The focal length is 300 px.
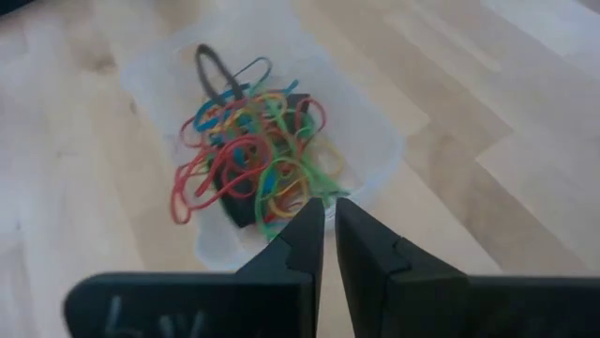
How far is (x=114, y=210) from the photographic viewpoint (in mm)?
279

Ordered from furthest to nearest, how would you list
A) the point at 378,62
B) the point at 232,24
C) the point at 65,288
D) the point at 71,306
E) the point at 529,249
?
the point at 232,24
the point at 378,62
the point at 65,288
the point at 529,249
the point at 71,306

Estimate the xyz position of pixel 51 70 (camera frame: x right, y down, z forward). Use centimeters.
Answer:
(-30.6, -12.1, 37.5)

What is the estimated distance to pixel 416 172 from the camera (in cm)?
25.8

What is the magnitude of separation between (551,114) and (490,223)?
0.398 feet

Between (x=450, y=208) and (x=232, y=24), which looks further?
(x=232, y=24)

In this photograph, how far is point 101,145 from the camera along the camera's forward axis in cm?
31.4

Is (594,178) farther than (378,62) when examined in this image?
No

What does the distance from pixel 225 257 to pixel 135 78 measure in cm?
24.2

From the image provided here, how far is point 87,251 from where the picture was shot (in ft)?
0.868

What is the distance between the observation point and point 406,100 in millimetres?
290

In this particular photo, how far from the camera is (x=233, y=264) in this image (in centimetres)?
24.4

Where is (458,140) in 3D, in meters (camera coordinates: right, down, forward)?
(0.140, -0.025, 0.266)

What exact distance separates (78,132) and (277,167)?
0.237m

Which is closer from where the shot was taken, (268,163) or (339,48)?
(268,163)

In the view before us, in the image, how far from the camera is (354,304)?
0.086 metres

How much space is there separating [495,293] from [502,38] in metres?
0.362

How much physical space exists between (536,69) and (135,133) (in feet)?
1.312

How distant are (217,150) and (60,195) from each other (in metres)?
0.176

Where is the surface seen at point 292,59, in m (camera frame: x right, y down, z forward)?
(-0.007, -0.119, 0.332)

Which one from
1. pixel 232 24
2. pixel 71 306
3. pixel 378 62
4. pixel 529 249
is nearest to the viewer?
pixel 71 306

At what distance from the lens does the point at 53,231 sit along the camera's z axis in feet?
0.909

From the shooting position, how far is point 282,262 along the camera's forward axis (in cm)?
6.4
